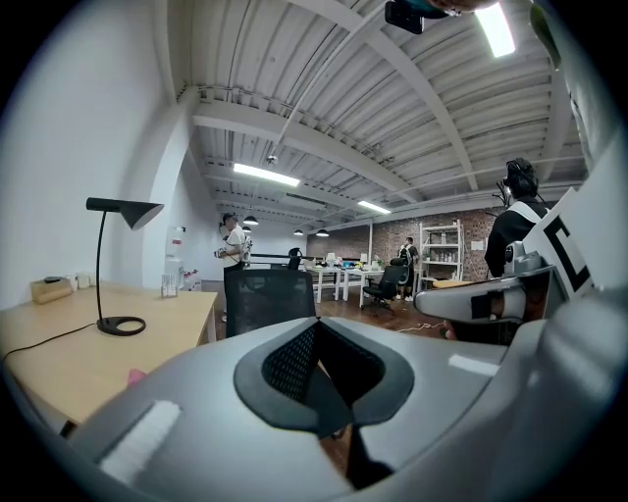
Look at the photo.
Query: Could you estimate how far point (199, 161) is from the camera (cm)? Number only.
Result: 224.1
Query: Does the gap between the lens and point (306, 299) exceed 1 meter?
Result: no
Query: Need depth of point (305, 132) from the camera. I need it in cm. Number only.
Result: 183.3
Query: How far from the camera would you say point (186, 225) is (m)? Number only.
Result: 2.431
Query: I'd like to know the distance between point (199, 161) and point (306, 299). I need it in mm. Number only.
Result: 3295
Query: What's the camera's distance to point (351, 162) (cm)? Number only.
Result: 227.4
